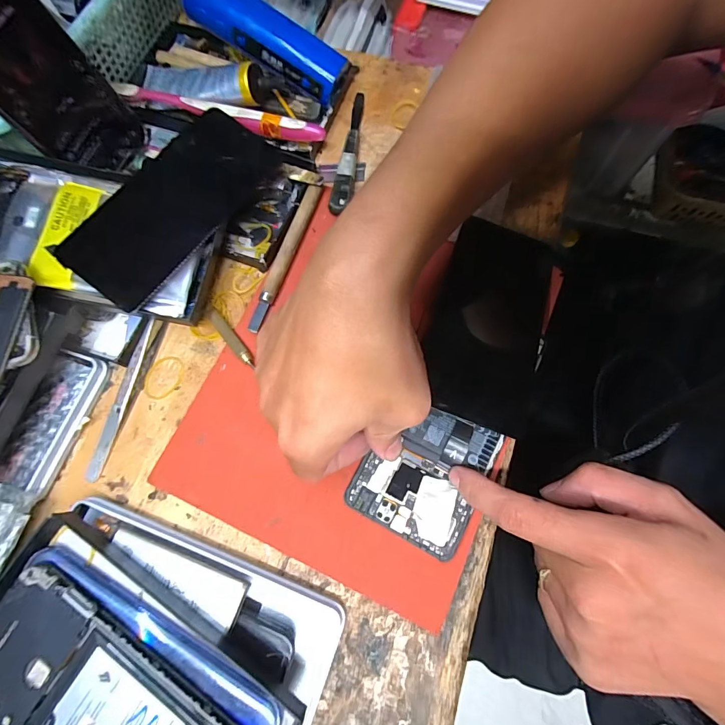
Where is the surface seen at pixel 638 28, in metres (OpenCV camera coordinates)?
(0.125, -0.152, 0.182)

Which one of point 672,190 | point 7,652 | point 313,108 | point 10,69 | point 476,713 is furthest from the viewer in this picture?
point 476,713

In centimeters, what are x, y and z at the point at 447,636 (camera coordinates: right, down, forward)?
(5.0, 16.0, 23.4)

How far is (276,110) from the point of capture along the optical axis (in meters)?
0.34

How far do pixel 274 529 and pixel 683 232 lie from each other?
0.60 m

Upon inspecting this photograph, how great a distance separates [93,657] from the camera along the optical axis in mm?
202

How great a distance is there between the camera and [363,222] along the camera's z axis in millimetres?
167

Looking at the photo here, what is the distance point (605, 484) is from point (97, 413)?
0.33 metres

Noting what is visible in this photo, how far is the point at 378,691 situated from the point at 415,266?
23.3 centimetres

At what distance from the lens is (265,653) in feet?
0.72

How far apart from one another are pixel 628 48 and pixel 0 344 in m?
0.36

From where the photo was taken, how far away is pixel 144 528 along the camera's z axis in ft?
0.80

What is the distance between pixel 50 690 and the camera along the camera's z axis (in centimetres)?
20.0

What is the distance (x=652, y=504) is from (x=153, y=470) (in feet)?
0.96

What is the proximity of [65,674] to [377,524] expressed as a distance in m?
0.17

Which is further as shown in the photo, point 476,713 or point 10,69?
point 476,713

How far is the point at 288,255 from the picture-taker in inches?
11.71

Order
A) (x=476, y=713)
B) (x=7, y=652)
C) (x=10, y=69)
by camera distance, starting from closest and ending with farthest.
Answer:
1. (x=7, y=652)
2. (x=10, y=69)
3. (x=476, y=713)

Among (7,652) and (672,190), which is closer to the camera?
(7,652)

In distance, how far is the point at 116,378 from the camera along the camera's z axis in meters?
0.29

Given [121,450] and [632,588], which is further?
[121,450]

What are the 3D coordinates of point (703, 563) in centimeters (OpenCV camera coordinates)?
(15.3, 9.0, 18.0)

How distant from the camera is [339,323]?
16.8 cm
